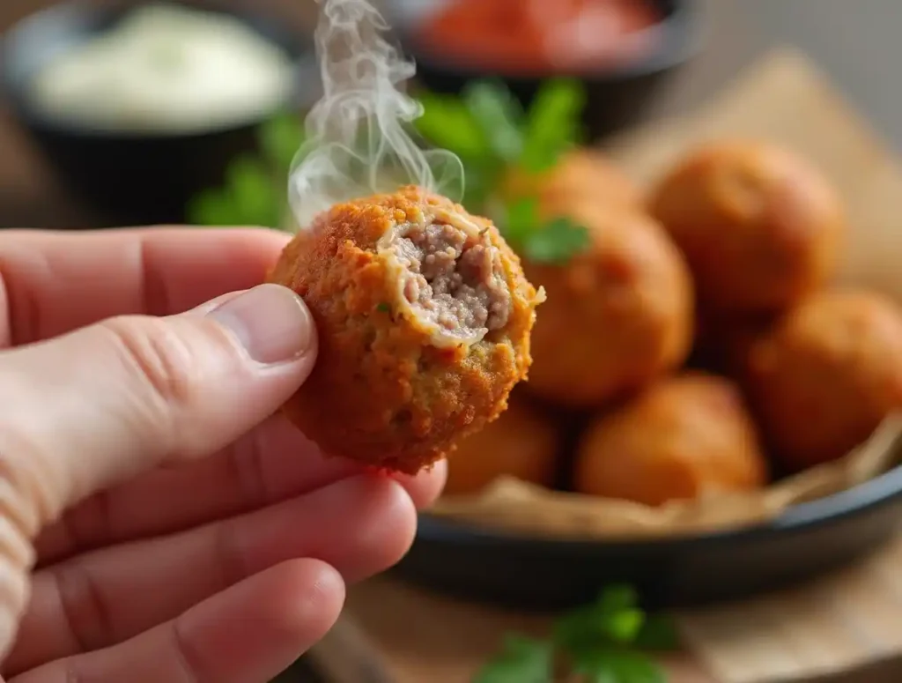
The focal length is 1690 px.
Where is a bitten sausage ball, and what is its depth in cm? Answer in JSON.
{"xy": [408, 328], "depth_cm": 25.2}
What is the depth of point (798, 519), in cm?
34.8
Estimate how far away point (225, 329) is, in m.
0.26
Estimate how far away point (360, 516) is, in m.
0.30
